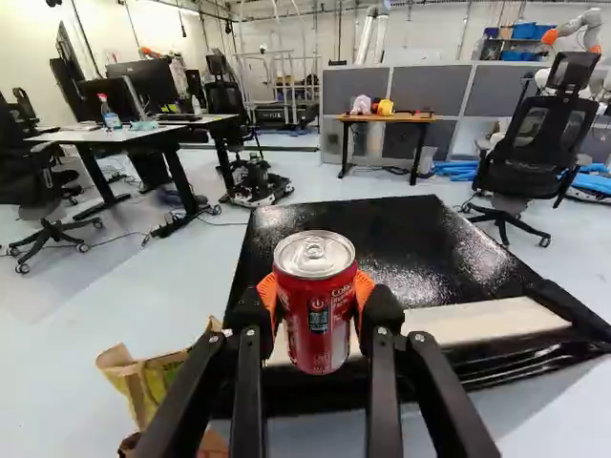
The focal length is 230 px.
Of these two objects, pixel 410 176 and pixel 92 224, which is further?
pixel 410 176

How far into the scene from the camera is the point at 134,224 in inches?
83.48

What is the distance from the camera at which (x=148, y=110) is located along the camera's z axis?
73.22 inches

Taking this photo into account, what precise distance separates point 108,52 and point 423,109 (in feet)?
22.618

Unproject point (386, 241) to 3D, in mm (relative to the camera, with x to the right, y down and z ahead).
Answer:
(133, 5, 427)

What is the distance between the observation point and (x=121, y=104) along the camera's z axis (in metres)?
1.646

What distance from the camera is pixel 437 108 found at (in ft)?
8.713

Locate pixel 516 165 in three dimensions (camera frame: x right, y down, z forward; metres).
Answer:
(1.362, -0.498, 1.519)

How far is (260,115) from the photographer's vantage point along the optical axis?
523.3cm

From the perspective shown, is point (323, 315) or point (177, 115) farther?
point (177, 115)

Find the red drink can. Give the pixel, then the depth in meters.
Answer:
(315, 311), 0.157 meters

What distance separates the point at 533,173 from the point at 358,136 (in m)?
2.043

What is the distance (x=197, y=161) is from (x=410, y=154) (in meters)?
3.293

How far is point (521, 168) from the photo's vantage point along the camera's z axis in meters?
1.508

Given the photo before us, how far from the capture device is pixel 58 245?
1.875 meters

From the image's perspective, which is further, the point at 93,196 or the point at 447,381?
the point at 93,196

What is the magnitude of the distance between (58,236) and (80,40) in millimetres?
5514

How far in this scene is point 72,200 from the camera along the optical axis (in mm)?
2476
